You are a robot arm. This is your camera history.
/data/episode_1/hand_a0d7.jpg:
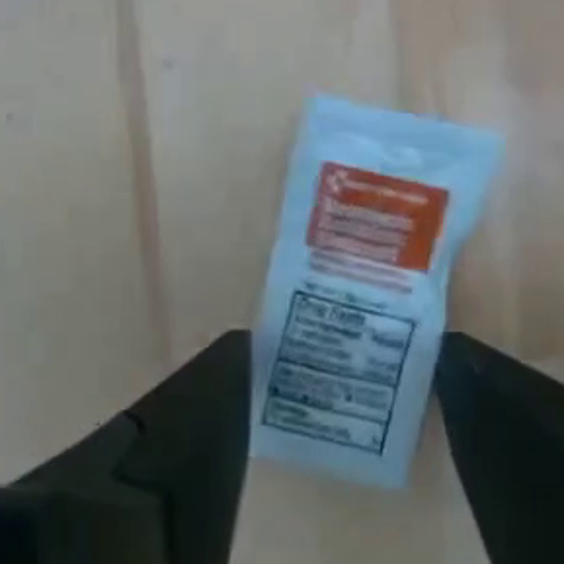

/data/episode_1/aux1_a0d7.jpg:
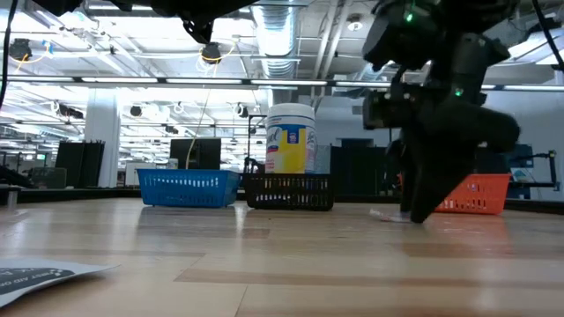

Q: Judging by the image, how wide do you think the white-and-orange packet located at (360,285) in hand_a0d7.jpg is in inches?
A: ~1.2 inches
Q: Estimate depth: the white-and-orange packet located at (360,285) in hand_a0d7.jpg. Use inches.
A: ~4.1 inches
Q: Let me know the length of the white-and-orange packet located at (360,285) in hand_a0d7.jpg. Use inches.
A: ~2.4 inches
